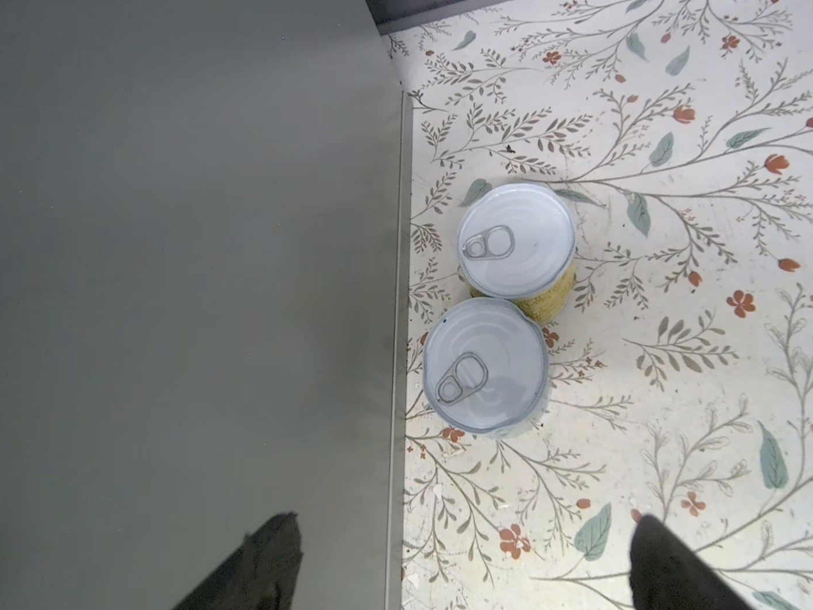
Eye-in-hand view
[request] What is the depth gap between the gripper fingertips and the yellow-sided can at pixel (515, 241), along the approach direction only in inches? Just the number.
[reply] 6.9
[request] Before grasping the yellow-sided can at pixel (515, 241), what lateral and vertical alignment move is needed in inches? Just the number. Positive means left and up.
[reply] -1.4, 0.6
